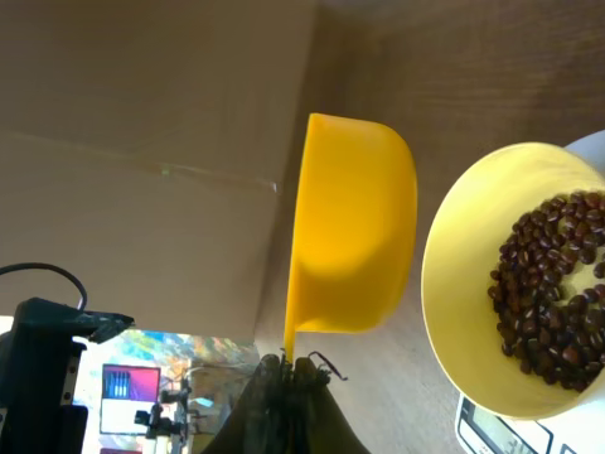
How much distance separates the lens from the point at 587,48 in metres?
0.254

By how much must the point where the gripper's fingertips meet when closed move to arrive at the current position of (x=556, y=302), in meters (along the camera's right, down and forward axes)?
(0.127, 0.002, 0.107)

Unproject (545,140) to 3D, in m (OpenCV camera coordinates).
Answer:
(0.161, -0.057, 0.274)

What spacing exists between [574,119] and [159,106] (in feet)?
2.558

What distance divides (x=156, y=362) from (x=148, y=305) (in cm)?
183.3

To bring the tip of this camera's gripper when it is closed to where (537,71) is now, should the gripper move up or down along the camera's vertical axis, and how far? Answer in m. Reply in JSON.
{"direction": "up", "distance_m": 0.144}

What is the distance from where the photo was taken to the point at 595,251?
18.6 centimetres

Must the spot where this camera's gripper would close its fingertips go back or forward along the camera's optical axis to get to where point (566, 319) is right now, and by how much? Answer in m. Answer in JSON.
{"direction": "forward", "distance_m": 0.097}

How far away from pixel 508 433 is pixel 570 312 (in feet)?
0.331

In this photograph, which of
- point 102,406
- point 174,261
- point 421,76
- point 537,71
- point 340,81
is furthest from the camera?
point 102,406

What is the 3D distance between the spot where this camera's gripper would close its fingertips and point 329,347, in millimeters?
486

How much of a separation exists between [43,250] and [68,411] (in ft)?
2.325

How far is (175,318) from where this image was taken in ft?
3.222

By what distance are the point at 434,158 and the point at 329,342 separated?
29.5 cm

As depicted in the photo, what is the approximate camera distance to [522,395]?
18.8 cm

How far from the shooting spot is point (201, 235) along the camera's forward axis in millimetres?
945

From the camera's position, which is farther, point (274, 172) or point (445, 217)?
point (274, 172)

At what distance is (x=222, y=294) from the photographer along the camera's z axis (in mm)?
996

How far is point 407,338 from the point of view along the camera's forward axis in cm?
39.1

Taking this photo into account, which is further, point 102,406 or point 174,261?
point 102,406

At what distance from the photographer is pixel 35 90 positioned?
79.5 cm

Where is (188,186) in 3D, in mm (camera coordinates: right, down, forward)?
(-255, -91, 907)

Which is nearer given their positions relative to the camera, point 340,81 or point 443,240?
point 443,240

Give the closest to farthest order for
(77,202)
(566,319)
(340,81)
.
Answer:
1. (566,319)
2. (340,81)
3. (77,202)

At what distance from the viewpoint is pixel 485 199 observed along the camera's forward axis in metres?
0.223

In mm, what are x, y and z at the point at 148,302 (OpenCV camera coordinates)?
(-365, 177, 956)

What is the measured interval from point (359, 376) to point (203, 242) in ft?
1.904
